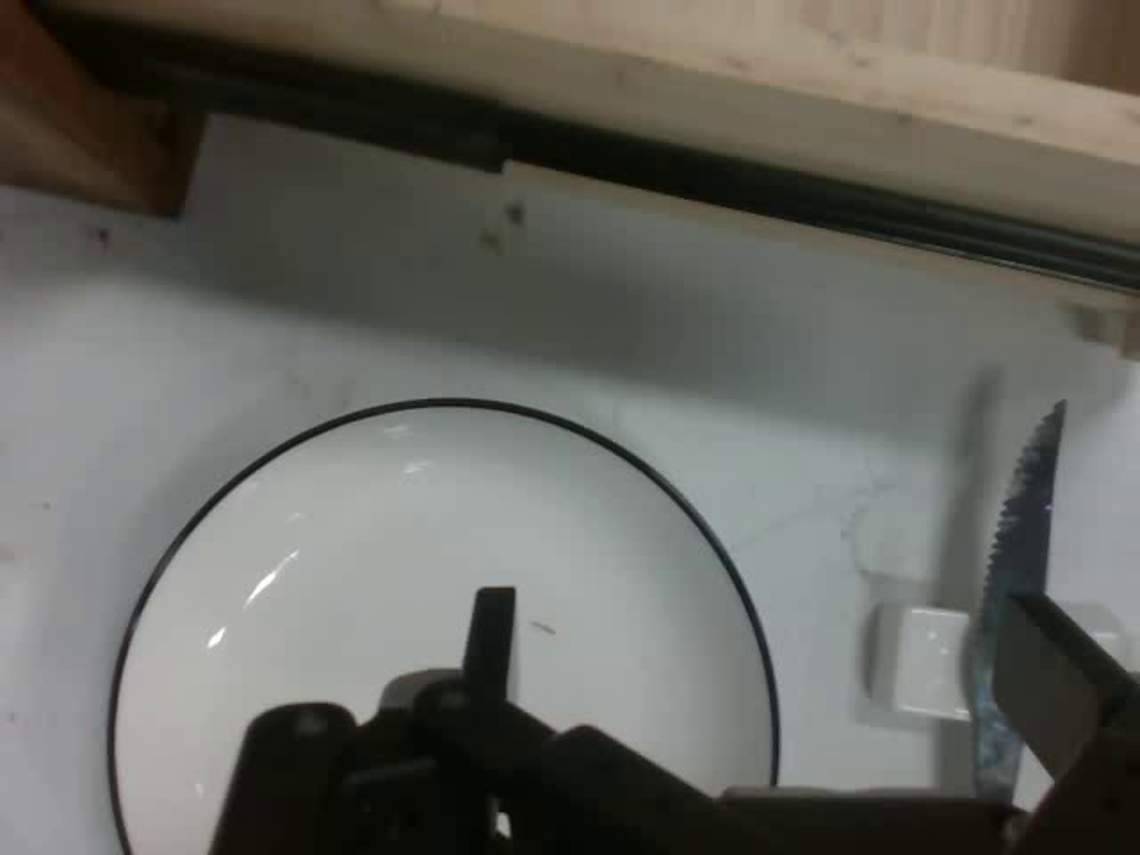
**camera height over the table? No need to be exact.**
~320 mm.

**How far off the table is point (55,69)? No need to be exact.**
~71 mm.

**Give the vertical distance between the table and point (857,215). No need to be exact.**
~57 mm.

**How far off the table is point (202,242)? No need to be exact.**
~0 mm.

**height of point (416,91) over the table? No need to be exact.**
~71 mm.

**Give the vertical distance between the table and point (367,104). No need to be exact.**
~68 mm.

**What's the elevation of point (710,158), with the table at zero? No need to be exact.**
~64 mm.

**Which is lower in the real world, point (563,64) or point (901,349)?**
Point (901,349).

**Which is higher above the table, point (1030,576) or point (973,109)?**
Point (973,109).

